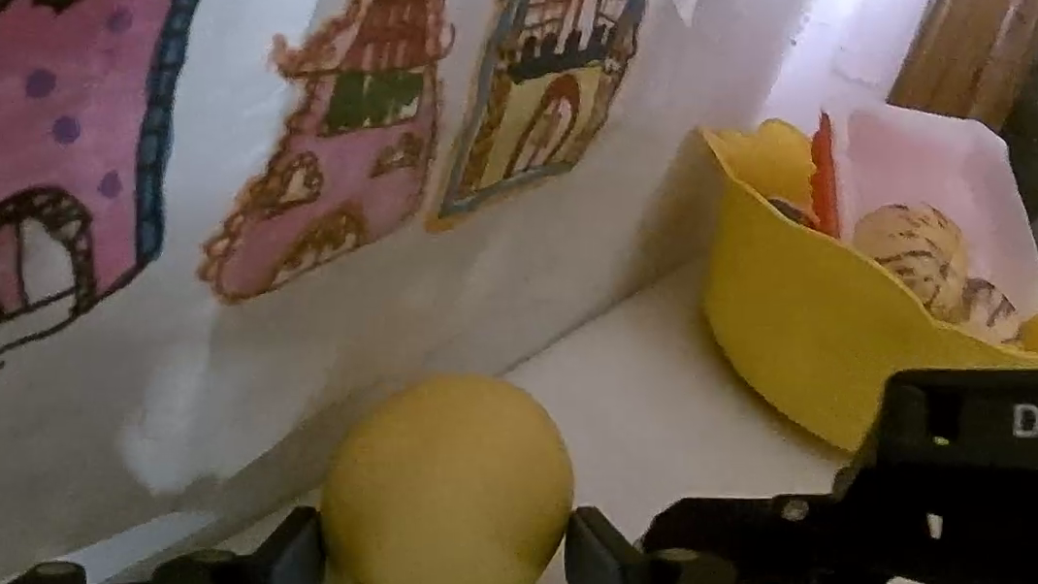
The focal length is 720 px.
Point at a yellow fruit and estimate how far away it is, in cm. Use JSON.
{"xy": [446, 499], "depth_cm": 13.1}
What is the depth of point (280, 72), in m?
0.084
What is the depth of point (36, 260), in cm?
7.4
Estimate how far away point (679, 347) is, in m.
0.329
